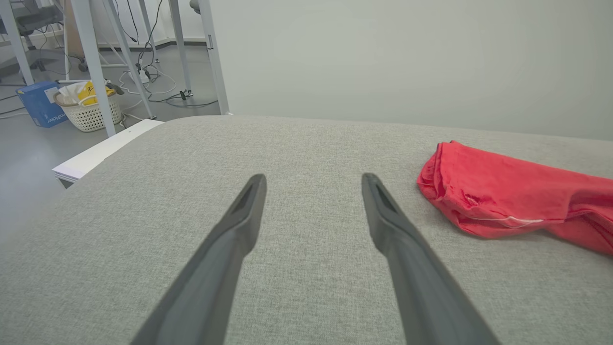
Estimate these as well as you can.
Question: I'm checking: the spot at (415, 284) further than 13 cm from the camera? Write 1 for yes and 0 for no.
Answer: 0

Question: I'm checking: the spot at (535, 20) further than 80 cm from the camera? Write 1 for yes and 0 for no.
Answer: 0

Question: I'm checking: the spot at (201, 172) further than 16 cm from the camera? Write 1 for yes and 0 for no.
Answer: 1

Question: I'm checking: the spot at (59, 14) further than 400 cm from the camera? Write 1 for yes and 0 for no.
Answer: 0

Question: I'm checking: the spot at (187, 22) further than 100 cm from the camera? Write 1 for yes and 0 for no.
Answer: 1

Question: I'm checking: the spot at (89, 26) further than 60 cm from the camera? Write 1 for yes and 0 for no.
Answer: 1

